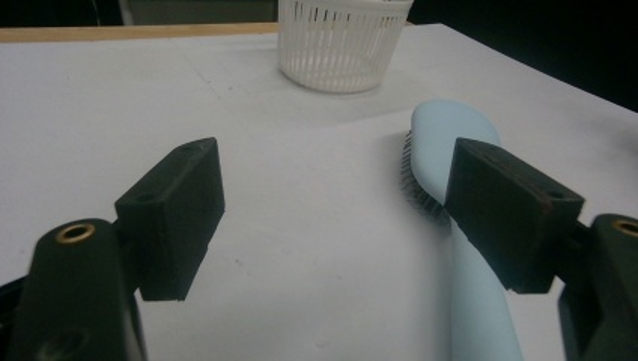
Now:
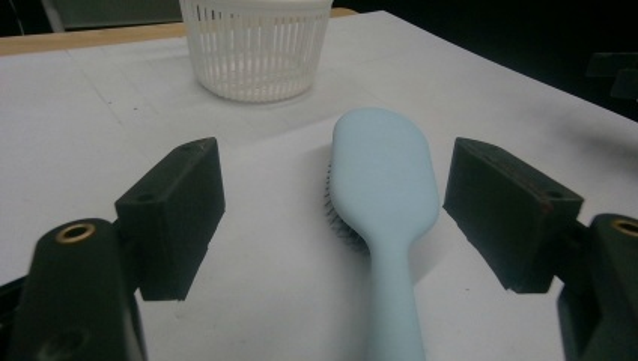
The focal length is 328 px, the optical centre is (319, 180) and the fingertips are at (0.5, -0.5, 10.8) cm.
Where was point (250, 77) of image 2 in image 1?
[330, 69]
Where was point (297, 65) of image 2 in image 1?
[368, 64]
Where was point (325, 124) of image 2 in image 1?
[395, 115]
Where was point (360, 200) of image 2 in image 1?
[442, 174]
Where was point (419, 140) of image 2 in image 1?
[491, 129]
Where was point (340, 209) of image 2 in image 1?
[425, 183]
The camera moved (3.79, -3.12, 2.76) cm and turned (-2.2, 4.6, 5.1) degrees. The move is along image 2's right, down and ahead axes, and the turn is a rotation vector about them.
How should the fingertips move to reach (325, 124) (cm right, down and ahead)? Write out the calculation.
Match in image 1: (395, 115)
Lens distortion: small
With the camera's turn undone = (395, 115) rotated by (2.2, -4.6, -5.1) degrees = (362, 98)
Disparity in x = 362 - 325 = 37 px
Pixels from centre = 362 - 319 = 43 px
Depth = (focal length * move right - pixels from centre * move ahead) / disparity = (328 * 3.79 - 43 * 2.76) / 37 = (1243.12 - 118.68) / 37 = 1124.44 / 37 = 30.4 cm
Right of the camera = (x - centre x) * depth / focal length = (325 - 319) * 30.4 / 328 = 0.6 cm
Down from the camera = (y - centre y) * depth / focal length = (124 - 180) * 30.4 / 328 = -5.2 cm
From the fingertips = (right, down, depth) - fingertips = (0.6, -5.2, 30.4) - (0.5, -0.5, 10.8) = (0.1, -4.7, 19.6) cm
Between the fingers? no
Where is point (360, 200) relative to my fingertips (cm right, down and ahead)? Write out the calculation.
Match in image 1: (442, 174)
Lens distortion: small
With the camera's turn undone = (442, 174) rotated by (2.2, -4.6, -5.1) degrees = (411, 152)
Disparity in x = 411 - 360 = 51 px
Pixels from centre = 411 - 319 = 92 px
Depth = (focal length * move right - pixels from centre * move ahead) / disparity = (328 * 3.79 - 92 * 2.76) / 51 = (1243.12 - 253.92) / 51 = 989.2 / 51 = 19.4 cm
Right of the camera = (x - centre x) * depth / focal length = (360 - 319) * 19.4 / 328 = 2.4 cm
Down from the camera = (y - centre y) * depth / focal length = (200 - 180) * 19.4 / 328 = 1.2 cm
From the fingertips = (right, down, depth) - fingertips = (2.4, 1.2, 19.4) - (0.5, -0.5, 10.8) = (1.9, 1.7, 8.6) cm
Between the fingers? no
